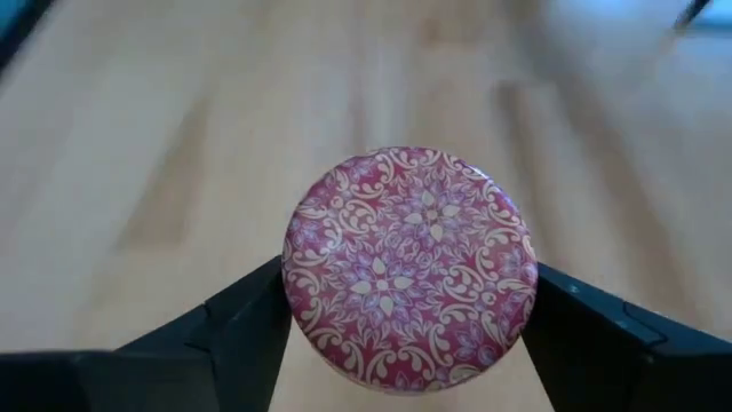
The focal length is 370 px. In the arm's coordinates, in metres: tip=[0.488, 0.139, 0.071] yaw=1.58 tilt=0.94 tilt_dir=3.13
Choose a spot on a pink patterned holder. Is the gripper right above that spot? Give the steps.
Pink patterned holder: pixel (410, 269)
Where the gripper would land: (410, 271)
Offset right in the picture ≈ -0.003 m
Offset up in the picture ≈ -0.010 m
Picture right, in the arm's axes = (cos(yaw), sin(yaw)) = (cos(1.58), sin(1.58)) = (-0.009, 1.000)
Picture up, in the arm's axes = (-sin(yaw), cos(yaw)) = (-1.000, -0.009)
Move = offset right × picture right + offset up × picture up = -0.003 × (-0.009, 1.000) + (-0.010) × (-1.000, -0.009) = (0.010, -0.003) m
Goal = tip + move = (0.488, 0.139) + (0.010, -0.003) = (0.498, 0.136) m
Length of the move = √(0.010² + (-0.003)²) = 0.010 m
Lined up (within 0.02 m)? 0.010 < 0.02, so yes
